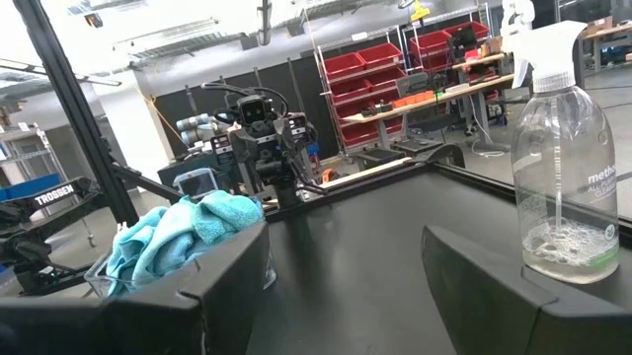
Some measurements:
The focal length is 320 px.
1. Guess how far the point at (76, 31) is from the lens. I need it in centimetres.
I'd say 404.5 cm.
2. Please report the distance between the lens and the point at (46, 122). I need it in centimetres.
Approximately 424.2 cm.
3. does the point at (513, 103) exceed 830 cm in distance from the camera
Nope.
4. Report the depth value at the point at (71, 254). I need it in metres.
Approximately 3.772 m.
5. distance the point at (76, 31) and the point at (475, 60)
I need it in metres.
Around 5.055 m, point to point.
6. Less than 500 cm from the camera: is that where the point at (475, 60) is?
Yep.
